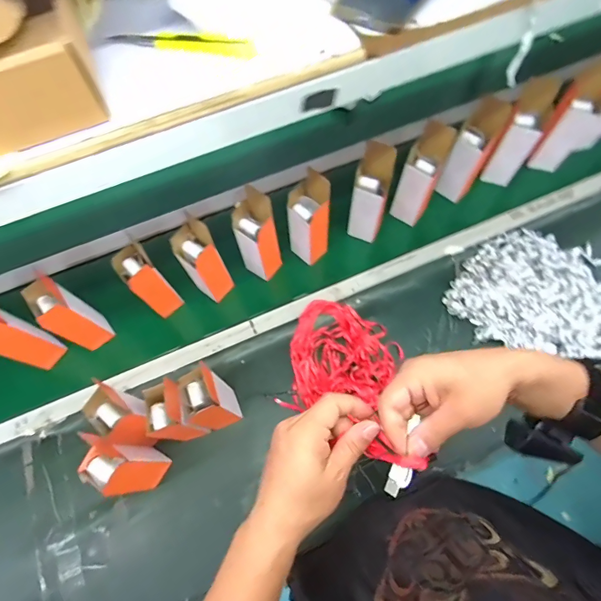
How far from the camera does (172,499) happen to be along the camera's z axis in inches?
28.87

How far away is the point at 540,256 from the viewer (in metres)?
0.83

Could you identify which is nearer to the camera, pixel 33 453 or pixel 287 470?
pixel 287 470

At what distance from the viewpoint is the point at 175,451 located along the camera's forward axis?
2.484 feet

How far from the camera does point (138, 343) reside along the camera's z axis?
1.00m

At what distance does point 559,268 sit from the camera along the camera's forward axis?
2.616 ft

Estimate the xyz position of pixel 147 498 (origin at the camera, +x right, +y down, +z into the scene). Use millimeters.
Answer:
(-290, 376, 728)

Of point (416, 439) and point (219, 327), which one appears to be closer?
point (416, 439)

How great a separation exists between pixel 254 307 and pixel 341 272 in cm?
24.4

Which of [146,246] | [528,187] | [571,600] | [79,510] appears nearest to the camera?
[571,600]

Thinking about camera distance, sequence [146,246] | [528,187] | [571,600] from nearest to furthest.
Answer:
[571,600] → [146,246] → [528,187]

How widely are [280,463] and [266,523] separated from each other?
48 mm

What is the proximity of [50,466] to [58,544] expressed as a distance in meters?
0.14

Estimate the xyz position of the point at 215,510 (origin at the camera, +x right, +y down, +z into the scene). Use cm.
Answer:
(-16.2, 40.1, 73.2)

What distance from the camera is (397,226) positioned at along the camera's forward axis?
36.74 inches

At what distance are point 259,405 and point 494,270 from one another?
1.897 ft

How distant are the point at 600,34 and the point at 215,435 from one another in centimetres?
120.8

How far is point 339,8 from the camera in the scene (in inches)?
15.62

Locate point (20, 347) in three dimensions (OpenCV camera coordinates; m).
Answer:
(-0.533, 0.089, 0.731)

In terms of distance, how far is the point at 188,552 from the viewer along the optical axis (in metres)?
0.70

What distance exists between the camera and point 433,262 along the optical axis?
0.89 meters

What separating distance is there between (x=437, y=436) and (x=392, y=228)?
690mm

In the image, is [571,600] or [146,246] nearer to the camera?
[571,600]
